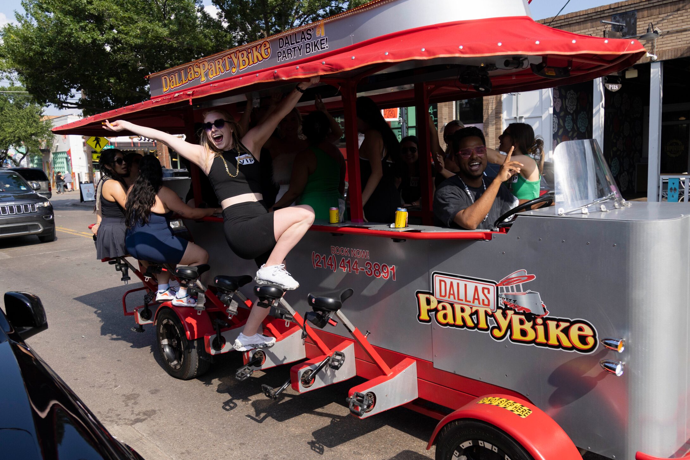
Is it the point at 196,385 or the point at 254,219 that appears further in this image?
the point at 196,385

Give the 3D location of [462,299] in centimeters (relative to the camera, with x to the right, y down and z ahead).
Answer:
(66, 39, 309)

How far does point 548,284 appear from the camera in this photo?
8.75 feet

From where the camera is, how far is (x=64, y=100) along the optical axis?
2023cm

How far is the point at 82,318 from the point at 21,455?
6.12 m

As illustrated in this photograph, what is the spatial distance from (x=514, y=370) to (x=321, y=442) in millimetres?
1523

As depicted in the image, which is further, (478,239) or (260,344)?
(260,344)

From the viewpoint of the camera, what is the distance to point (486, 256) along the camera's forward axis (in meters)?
2.93

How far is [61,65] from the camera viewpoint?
18.4 m

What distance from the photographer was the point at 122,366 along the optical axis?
5.51m

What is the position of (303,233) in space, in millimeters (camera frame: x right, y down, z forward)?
(-282, 28, 3848)

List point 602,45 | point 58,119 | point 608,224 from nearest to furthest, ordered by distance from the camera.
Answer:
point 608,224
point 602,45
point 58,119

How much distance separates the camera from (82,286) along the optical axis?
9.18 m

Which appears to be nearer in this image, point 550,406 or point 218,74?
point 550,406

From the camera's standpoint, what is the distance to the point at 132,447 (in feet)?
12.7

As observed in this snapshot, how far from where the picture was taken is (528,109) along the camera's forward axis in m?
16.2

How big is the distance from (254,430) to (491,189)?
7.79 feet

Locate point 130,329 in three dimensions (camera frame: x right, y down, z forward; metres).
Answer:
(-2.54, 1.19, 6.72)

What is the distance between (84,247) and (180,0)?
7.23 m

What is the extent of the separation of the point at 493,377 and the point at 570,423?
46 centimetres

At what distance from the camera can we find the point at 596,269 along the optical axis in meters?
2.49

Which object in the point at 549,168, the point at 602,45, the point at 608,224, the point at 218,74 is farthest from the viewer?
the point at 549,168

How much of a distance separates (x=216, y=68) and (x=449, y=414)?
11.2 ft
